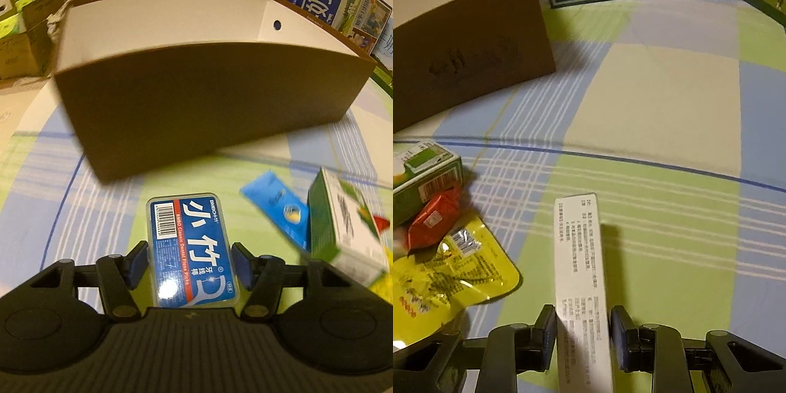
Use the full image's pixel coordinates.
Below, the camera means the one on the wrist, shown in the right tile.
Q: Looking at this photo, is the long white carton at column 580, row 266 or the surface at column 706, row 192 farther from where the picture was taken?
A: the long white carton at column 580, row 266
B: the surface at column 706, row 192
A: B
Q: Between the surface at column 486, row 46 and the red packet at column 435, row 221, which is at greater depth?
A: the red packet at column 435, row 221
B: the surface at column 486, row 46
A: B
Q: From the camera, how far is the yellow pouch at column 447, row 283?
A: 9 centimetres
B: 2 centimetres
C: 19 centimetres
D: 4 centimetres
A: C
